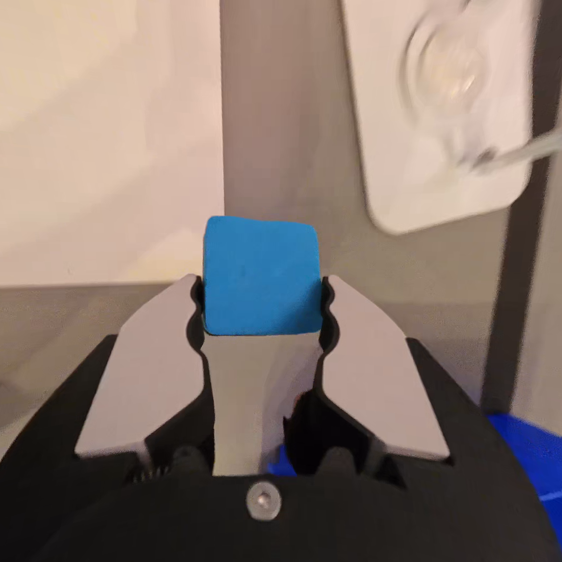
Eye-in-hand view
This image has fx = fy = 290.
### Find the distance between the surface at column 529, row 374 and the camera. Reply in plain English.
About 33.5 cm from the camera.

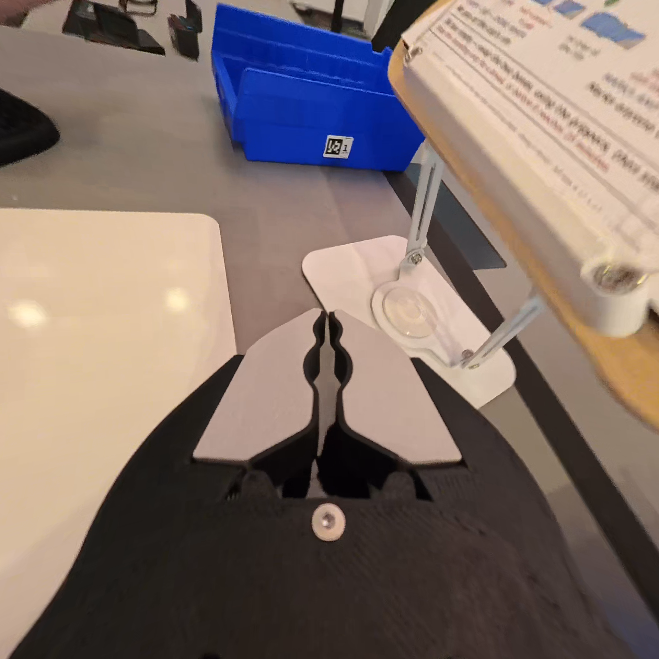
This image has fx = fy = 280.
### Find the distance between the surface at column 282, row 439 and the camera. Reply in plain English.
About 6.8 cm from the camera.

